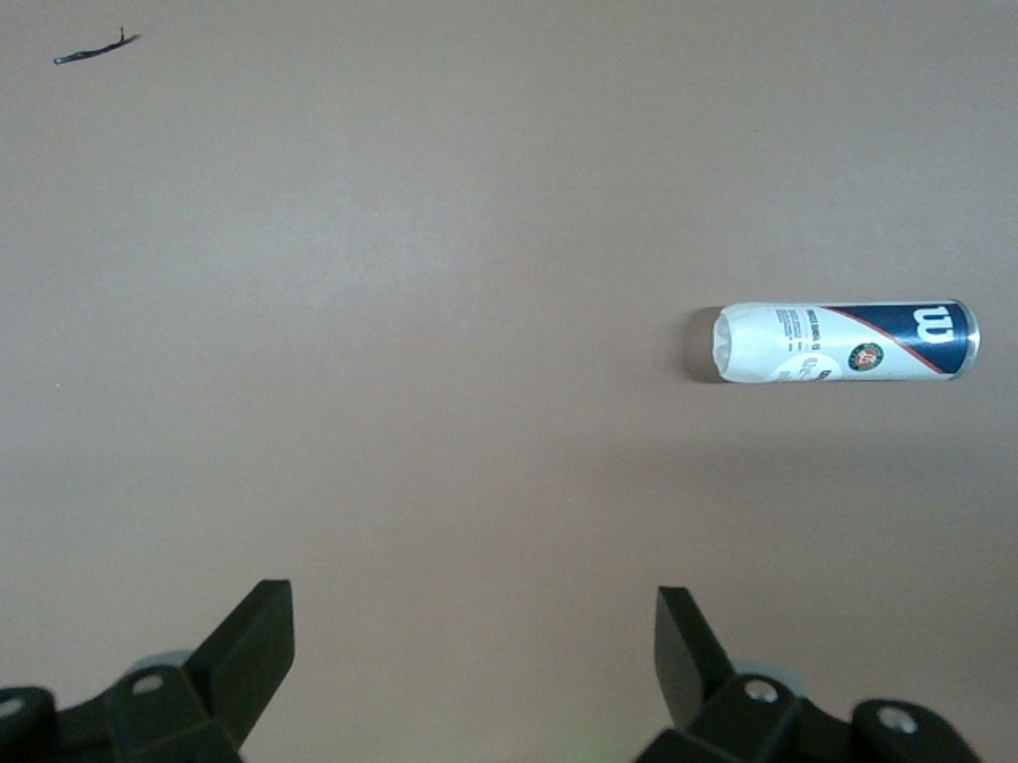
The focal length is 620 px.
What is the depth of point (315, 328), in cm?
63.0
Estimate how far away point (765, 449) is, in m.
0.633
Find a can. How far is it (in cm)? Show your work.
Position in the image: (864, 340)
Edge pixels: (714, 343), (978, 339)
Apparent size = sqrt((978 - 714)^2 + (343 - 339)^2) = 264 px
Real size: about 22.5 cm
Depth = focal length * real size / apparent size = 620 * 22.5 / 264 = 52.8 cm
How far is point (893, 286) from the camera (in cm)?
60.6
